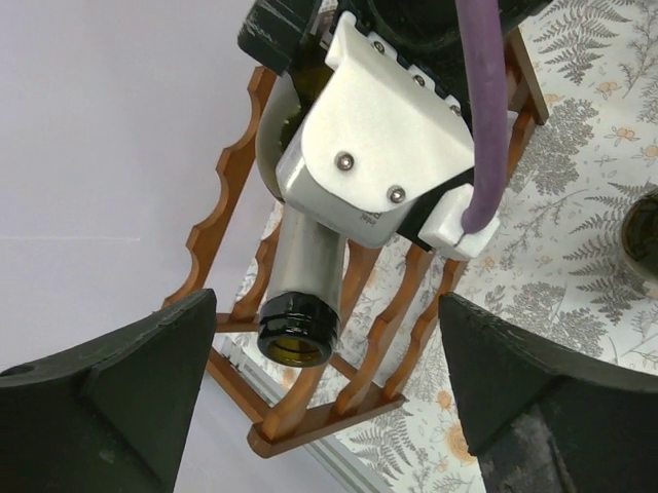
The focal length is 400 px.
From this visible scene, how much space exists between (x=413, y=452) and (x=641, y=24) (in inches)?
23.31

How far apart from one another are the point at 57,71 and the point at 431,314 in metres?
0.523

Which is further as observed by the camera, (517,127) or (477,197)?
(517,127)

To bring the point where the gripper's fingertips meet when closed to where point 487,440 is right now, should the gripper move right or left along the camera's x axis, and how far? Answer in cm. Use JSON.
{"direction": "right", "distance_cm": 4.2}

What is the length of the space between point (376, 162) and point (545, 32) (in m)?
0.542

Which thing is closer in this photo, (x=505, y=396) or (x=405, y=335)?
(x=505, y=396)

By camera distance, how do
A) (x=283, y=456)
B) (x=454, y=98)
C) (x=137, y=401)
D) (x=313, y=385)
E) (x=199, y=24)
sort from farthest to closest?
1. (x=283, y=456)
2. (x=199, y=24)
3. (x=313, y=385)
4. (x=454, y=98)
5. (x=137, y=401)

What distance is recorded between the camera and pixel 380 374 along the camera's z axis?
58.7 cm

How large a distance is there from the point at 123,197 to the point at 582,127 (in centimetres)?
59.4

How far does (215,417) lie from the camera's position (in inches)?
26.69

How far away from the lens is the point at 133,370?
0.284 ft

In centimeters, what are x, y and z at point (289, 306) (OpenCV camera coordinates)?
(-1.4, 1.9, 13.4)

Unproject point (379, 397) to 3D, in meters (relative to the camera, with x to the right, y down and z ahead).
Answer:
(0.065, 0.194, 0.524)

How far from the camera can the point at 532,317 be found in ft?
1.571

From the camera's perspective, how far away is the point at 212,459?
0.587m

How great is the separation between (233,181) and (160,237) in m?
0.223

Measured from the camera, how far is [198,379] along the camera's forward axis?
13.1 cm

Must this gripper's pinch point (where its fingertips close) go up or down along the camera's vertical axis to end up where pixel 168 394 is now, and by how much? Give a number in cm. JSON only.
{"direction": "down", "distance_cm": 1.9}

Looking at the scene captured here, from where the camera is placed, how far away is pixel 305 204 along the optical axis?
12.3 cm

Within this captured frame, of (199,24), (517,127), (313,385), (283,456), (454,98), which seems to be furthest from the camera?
(283,456)

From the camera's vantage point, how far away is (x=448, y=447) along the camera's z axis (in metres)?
0.516

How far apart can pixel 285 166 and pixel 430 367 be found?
482 millimetres

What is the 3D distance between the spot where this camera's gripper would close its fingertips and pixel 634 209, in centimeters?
25.5

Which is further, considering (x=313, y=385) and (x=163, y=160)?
(x=163, y=160)

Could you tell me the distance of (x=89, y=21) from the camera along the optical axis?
442 millimetres

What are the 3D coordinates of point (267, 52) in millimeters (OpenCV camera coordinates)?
(-24, -75, 152)

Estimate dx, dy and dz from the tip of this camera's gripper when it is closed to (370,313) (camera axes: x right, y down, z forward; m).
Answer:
(0.063, 0.078, 0.462)
